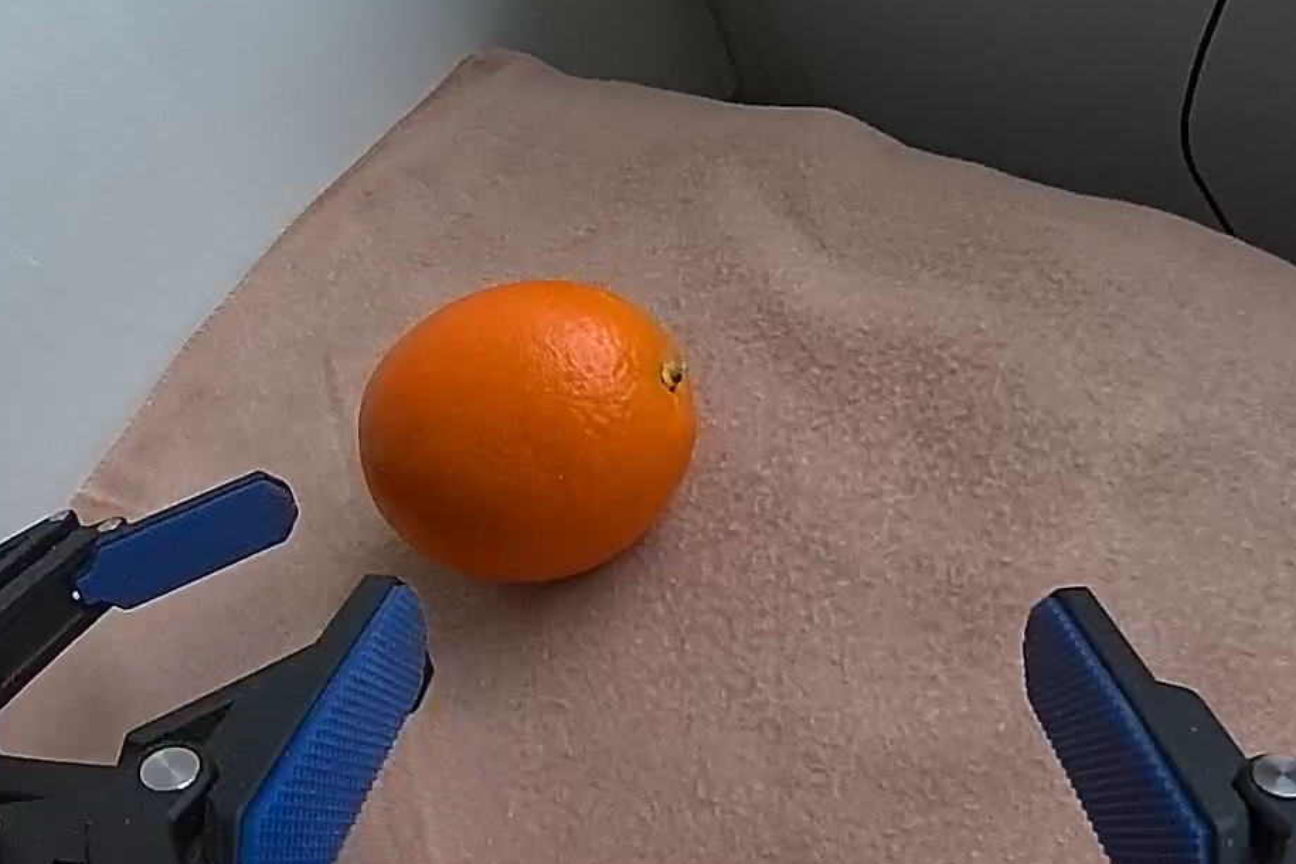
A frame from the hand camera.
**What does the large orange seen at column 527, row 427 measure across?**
Approx. 71 mm

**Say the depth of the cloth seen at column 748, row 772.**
Approx. 155 mm

